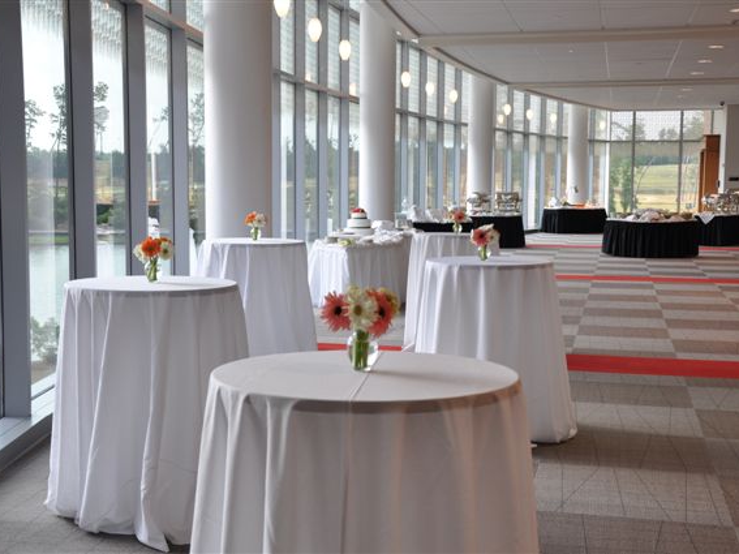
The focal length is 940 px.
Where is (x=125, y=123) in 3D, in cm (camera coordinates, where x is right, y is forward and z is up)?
(-203, 784, 128)

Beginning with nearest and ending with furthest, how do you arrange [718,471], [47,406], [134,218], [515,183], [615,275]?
[718,471] < [47,406] < [134,218] < [615,275] < [515,183]

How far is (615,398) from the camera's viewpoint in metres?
5.97

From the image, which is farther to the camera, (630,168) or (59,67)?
(630,168)

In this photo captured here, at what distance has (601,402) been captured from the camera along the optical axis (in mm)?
5854

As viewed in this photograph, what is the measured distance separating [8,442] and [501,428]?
2973mm

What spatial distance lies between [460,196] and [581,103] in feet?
15.6

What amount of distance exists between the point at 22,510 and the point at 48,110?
10.5 ft

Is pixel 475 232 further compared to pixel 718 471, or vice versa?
pixel 475 232

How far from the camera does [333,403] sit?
2.31m

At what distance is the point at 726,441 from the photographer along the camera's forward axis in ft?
16.3

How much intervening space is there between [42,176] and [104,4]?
2.06 m

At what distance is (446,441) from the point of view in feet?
7.68

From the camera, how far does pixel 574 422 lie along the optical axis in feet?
16.7

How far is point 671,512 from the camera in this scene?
153 inches

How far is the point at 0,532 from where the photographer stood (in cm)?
365

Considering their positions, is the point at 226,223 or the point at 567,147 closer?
the point at 226,223

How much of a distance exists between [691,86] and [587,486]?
18.3 meters

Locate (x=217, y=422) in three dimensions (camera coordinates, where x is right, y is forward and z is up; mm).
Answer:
(-409, 2525, -392)

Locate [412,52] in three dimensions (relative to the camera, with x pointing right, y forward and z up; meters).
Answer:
(0.93, 20.19, 4.82)

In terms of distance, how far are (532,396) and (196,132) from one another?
611cm

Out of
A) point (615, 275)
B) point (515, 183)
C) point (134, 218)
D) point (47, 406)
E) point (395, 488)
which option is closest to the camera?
point (395, 488)

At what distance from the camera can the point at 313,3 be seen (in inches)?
562
